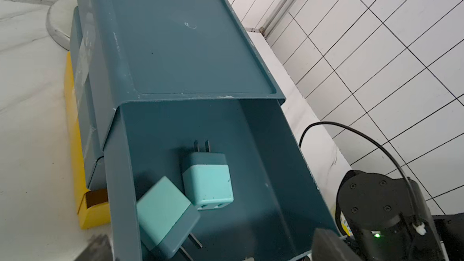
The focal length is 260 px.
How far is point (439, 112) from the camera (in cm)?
59.3
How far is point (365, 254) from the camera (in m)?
0.226
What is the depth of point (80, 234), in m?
0.321
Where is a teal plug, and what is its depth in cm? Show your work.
Position in the image: (207, 182)
Endpoints: (183, 178), (229, 171)
Apparent size = √((229 − 183)² + (178 − 171)²) = 47 px
Physical size ≈ 4.4 cm
Depth = focal length × physical size / apparent size = 260 × 4.4 / 47 = 24.3 cm
